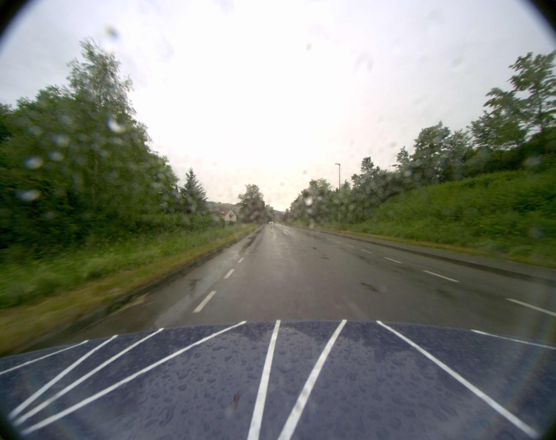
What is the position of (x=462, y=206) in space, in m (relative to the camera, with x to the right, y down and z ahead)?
(9.68, -0.84, 10.32)

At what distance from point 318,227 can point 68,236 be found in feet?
96.5

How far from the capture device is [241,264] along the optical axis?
762 cm

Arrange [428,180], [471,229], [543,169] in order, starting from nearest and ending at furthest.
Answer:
1. [471,229]
2. [543,169]
3. [428,180]

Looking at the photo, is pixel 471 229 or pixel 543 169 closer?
pixel 471 229

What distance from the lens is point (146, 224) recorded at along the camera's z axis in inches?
462

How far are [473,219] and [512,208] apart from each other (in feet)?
4.45

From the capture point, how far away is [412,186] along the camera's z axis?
2264cm

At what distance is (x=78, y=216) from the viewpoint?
7.78 metres

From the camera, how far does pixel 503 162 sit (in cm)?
1733

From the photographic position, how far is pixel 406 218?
14.8 m

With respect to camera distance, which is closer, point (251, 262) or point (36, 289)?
point (36, 289)

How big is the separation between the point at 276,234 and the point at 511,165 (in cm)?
2216

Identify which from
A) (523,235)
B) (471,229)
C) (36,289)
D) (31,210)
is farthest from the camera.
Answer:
(471,229)

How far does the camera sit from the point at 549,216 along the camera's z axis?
709cm

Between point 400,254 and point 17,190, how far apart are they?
1415 cm

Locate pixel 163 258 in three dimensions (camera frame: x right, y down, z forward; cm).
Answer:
(-415, 131, 699)

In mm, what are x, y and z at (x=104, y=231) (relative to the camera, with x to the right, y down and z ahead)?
(-8055, 407, 9008)

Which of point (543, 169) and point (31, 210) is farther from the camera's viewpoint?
point (543, 169)

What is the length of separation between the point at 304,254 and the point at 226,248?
4802mm

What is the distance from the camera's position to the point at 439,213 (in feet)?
39.0

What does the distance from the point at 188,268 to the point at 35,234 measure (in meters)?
5.09

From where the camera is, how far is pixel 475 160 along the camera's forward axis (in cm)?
1907
